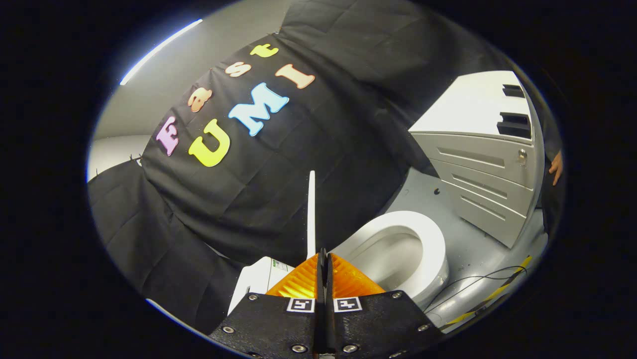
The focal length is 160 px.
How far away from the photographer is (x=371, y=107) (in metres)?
1.024

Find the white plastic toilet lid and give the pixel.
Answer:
(311, 215)

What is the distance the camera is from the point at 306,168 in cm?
105.4

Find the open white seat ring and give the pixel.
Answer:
(428, 239)

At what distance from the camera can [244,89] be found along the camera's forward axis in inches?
33.59

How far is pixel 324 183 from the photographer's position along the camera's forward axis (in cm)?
109.8

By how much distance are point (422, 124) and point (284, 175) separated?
85.5cm

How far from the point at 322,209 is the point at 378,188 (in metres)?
0.482

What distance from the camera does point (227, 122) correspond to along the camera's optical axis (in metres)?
0.887

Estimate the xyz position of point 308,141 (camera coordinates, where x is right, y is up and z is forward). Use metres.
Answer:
(-0.108, 0.334, 1.025)

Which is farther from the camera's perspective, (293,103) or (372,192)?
(372,192)

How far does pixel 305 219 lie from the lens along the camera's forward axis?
3.657 ft

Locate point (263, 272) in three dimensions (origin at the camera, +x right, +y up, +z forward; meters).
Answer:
(-0.202, -0.325, 0.435)

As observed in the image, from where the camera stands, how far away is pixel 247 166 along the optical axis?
964 millimetres

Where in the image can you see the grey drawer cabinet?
(487, 164)

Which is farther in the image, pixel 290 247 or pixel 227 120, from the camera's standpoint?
pixel 290 247

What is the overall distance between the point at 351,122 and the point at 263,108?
619 millimetres

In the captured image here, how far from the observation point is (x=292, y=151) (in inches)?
39.86

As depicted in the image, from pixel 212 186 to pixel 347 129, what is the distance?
103.9 centimetres
